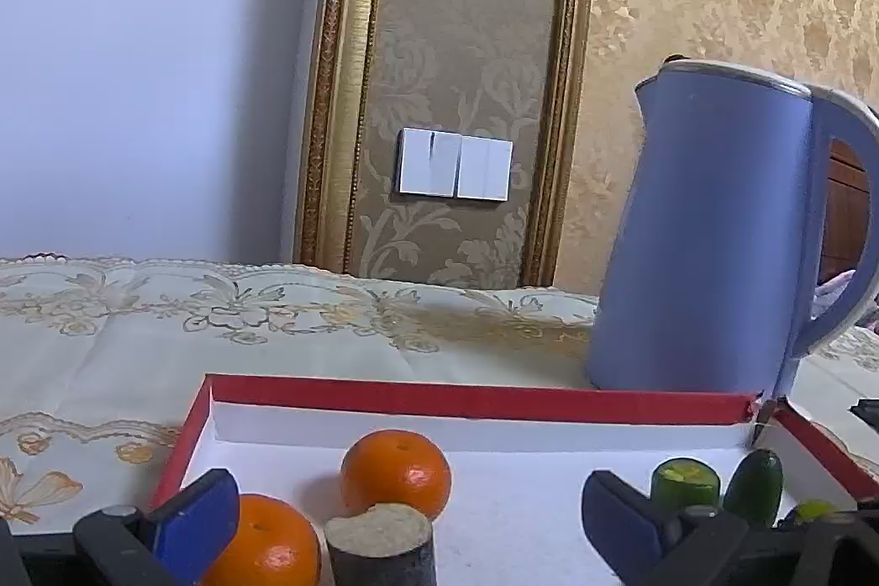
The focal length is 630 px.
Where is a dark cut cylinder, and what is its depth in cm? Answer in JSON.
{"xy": [381, 555], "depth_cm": 18.3}
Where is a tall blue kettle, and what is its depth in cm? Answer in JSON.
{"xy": [713, 266], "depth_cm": 35.2}
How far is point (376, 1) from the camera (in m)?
0.755
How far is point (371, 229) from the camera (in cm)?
86.5
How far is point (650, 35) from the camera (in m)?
0.992
